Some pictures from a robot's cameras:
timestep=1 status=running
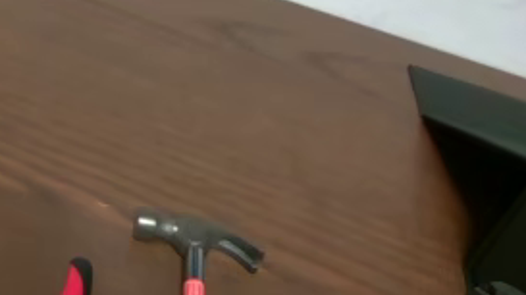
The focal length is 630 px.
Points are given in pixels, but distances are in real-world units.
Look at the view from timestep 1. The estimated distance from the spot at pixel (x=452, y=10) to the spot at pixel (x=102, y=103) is three hundred sixty-six millimetres.
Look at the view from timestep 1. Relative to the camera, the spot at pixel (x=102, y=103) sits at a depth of three hundred ninety-five millimetres.
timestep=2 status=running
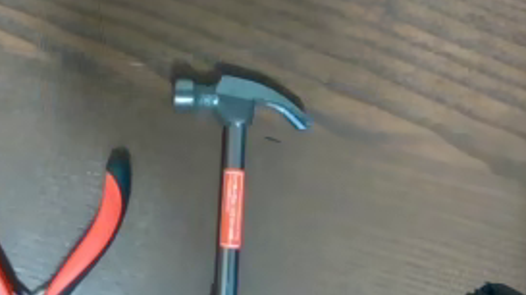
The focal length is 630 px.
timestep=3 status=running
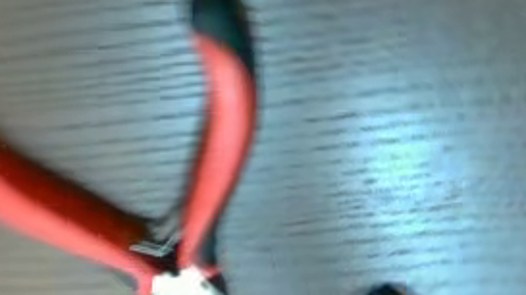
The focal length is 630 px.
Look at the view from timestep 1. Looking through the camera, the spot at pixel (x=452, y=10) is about six hundred eleven millimetres away.
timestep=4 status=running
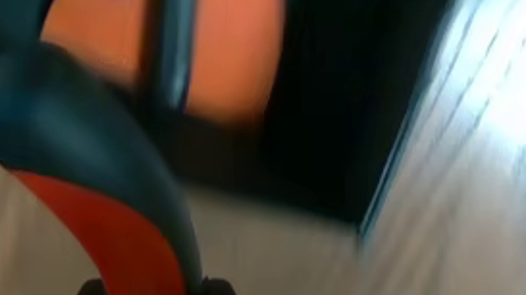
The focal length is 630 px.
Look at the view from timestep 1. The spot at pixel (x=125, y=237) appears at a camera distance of three hundred nineteen millimetres.
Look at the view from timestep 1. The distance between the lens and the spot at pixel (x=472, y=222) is four hundred thirty-four millimetres.
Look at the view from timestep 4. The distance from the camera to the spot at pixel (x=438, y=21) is two hundred fifty-five millimetres.
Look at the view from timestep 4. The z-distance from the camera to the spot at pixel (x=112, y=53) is two hundred fifty-two millimetres.
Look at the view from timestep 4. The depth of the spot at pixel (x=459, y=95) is two hundred sixty-six millimetres.
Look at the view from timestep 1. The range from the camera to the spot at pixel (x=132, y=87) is four hundred nineteen millimetres.
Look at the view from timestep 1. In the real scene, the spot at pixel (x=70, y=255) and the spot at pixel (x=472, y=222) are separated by two hundred sixty-four millimetres, point to point.
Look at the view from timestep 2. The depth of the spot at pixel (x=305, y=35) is three hundred twenty millimetres.
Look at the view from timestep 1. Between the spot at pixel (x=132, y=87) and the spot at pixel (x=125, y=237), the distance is one hundred thirty-four millimetres.
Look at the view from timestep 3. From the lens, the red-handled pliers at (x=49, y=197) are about one hundred fifty-seven millimetres away.
